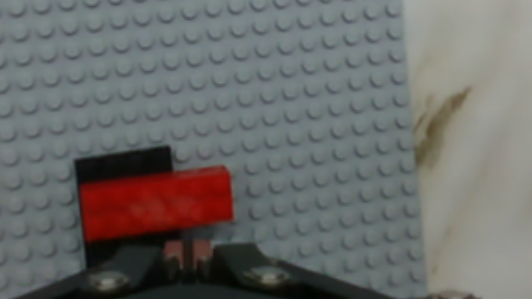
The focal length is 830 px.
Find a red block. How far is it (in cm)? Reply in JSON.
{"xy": [171, 201], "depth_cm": 27.0}
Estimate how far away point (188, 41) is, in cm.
28.2
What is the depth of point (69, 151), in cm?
27.7
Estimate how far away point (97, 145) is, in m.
0.279
